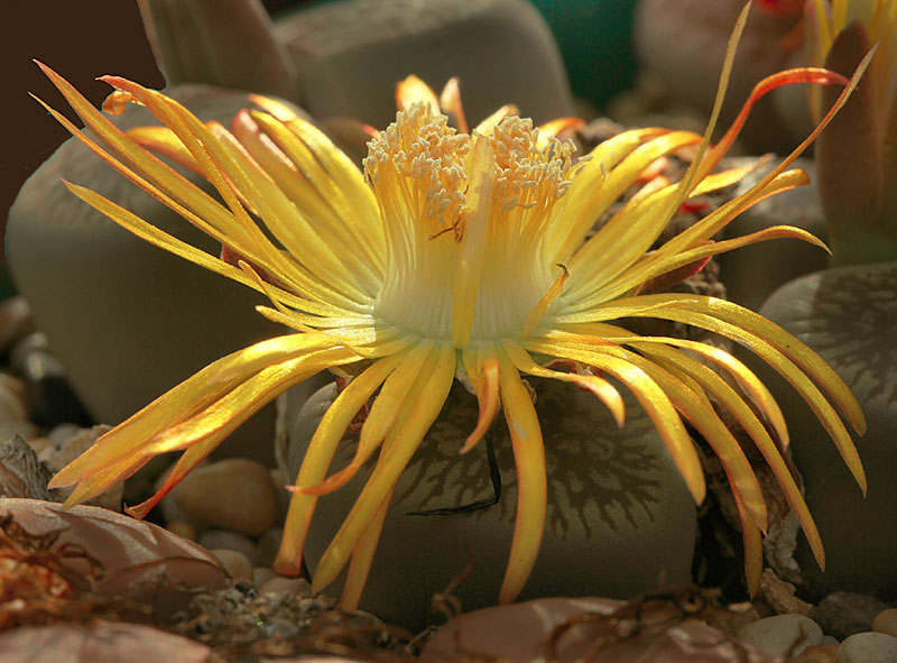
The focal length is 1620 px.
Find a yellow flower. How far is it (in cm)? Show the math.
Location: (454, 300)
Endpoints: (73, 187), (847, 389)
Span in pixels = √((847 - 73)² + (389 - 187)²) = 800 px
True span ≈ 3.6 cm
Distance = focal length × true span / span in pixels = 1620 × 3.6 / 800 = 7.3 cm
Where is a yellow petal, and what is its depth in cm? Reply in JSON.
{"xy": [525, 479], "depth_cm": 6.4}
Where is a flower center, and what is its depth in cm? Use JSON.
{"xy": [465, 223], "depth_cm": 7.1}
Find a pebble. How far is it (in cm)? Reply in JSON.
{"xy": [231, 496], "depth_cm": 8.5}
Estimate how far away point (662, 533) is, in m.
0.069
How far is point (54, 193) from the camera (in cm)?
8.9
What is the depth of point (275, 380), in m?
0.068
